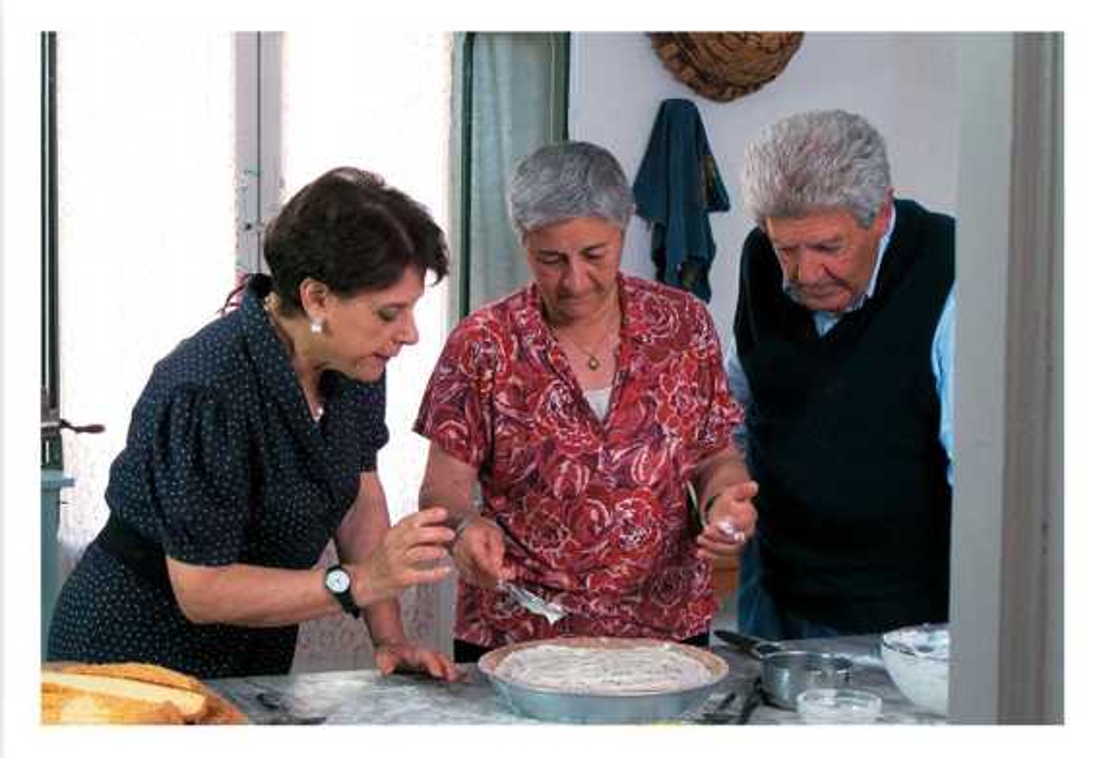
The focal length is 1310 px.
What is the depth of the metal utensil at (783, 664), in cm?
184.2
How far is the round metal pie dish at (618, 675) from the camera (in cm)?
168.5
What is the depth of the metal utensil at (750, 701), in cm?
182.2
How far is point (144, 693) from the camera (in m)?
1.57
